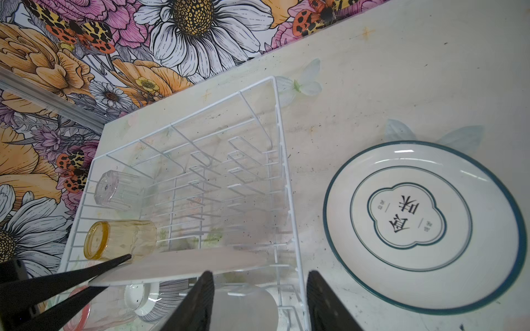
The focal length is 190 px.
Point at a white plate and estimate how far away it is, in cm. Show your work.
Location: (426, 233)
Edge pixels: (394, 304), (455, 150)
Size in the image = sqrt((455 - 394)^2 + (304 - 150)^2) = 166 px
Actual size: about 17.4 cm
Depth = focal length * actual size / size in the image = 190 * 17.4 / 166 = 19.9 cm
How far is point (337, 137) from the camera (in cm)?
30.7
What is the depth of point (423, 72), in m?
0.279
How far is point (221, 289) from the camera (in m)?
0.297
